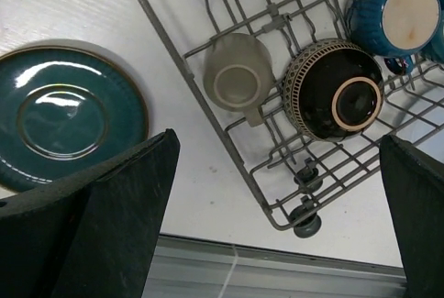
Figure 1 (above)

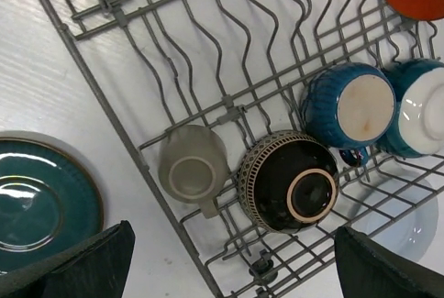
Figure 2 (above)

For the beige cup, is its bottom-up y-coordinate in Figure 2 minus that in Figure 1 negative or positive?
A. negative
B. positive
A
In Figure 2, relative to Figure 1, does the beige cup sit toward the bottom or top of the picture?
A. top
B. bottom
B
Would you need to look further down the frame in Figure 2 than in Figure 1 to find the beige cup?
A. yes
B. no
A
